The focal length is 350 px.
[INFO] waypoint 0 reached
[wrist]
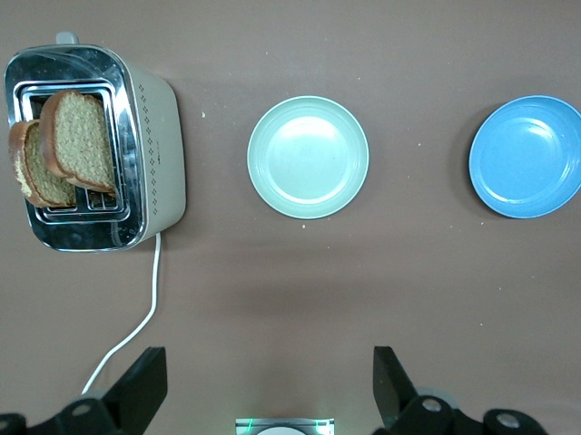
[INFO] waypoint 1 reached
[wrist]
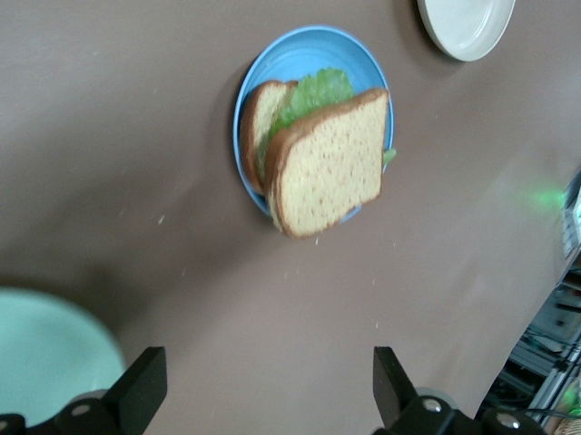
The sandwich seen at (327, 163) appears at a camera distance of 12 in.
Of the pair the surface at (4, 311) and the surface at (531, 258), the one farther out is the surface at (531, 258).
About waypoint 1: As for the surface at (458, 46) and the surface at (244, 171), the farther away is the surface at (458, 46).
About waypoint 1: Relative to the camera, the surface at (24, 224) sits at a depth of 10 in.
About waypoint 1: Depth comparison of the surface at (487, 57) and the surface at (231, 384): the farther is the surface at (487, 57).
